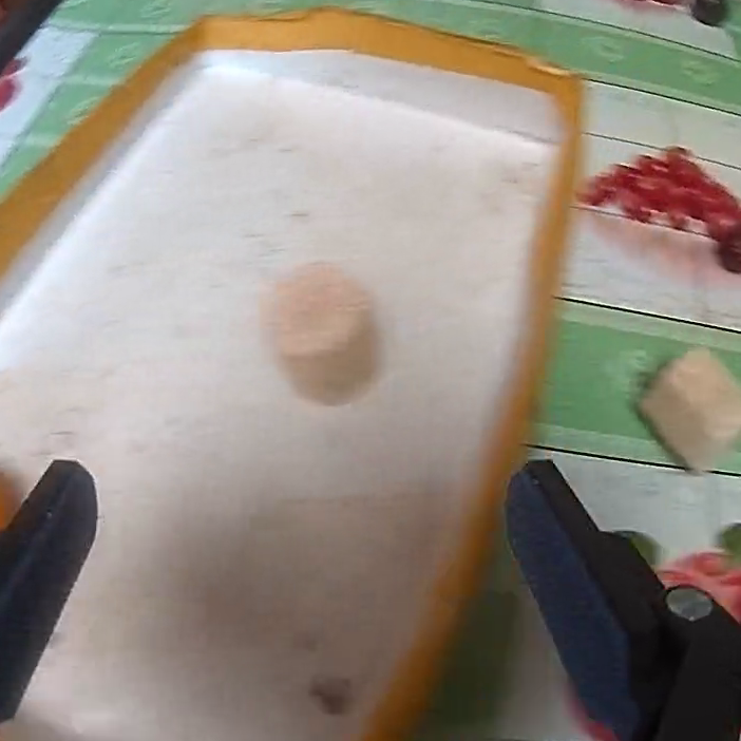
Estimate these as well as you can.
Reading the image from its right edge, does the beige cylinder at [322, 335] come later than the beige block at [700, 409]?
yes
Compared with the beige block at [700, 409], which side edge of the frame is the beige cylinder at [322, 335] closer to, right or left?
left
